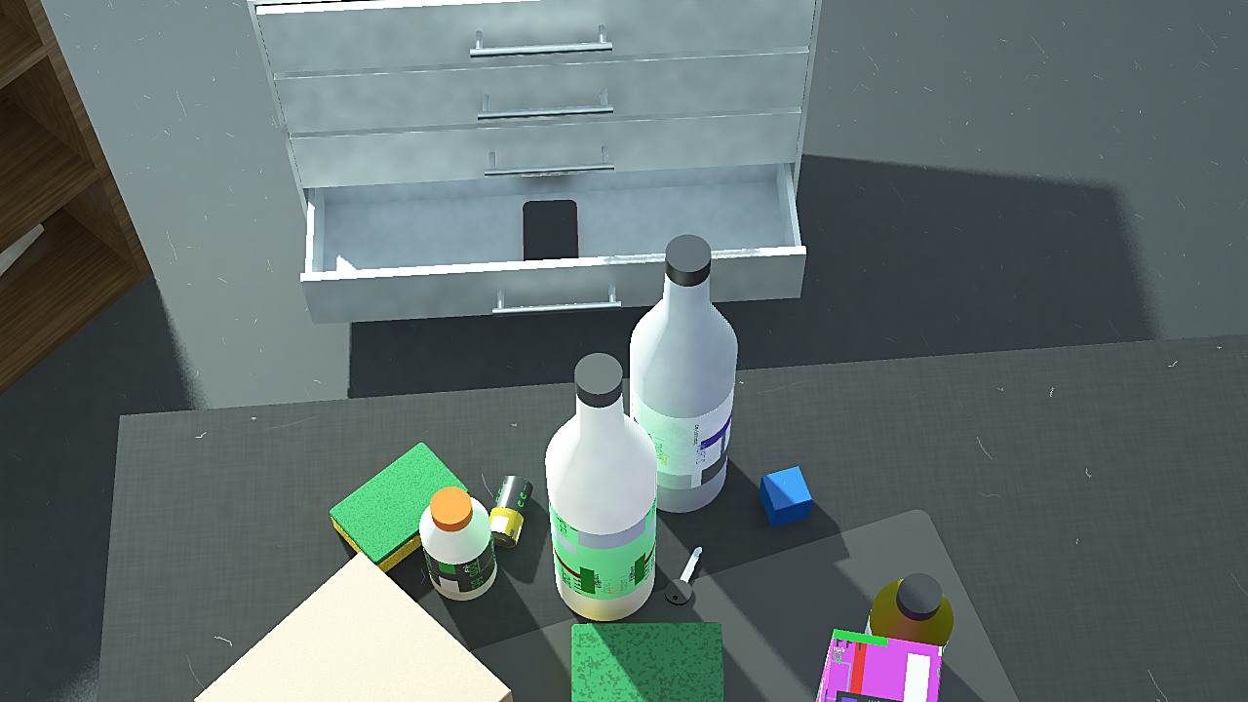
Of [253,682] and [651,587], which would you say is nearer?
[253,682]

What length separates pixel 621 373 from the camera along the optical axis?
1.08 metres

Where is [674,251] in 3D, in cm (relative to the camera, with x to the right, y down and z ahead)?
(3.3, -6.5, 113.4)

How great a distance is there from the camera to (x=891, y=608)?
1.21m

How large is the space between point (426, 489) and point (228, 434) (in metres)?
0.18

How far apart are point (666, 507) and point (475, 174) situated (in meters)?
0.94

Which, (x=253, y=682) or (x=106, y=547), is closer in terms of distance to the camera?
(x=253, y=682)

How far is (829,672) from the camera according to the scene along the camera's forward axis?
109.0 cm

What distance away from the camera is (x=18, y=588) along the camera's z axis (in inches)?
85.35

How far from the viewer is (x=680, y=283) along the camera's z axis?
1138mm

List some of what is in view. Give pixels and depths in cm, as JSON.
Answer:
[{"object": "bottle", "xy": [458, 544], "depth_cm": 126.1}]

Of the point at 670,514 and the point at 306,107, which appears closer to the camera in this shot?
the point at 670,514

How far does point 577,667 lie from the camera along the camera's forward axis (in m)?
1.26

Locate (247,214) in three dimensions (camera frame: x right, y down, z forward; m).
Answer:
(-0.535, -0.193, 2.470)

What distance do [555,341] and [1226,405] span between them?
1.10 m

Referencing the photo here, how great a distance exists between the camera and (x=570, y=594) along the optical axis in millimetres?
1301

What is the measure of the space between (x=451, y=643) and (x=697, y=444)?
23.0 centimetres

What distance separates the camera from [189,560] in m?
1.35
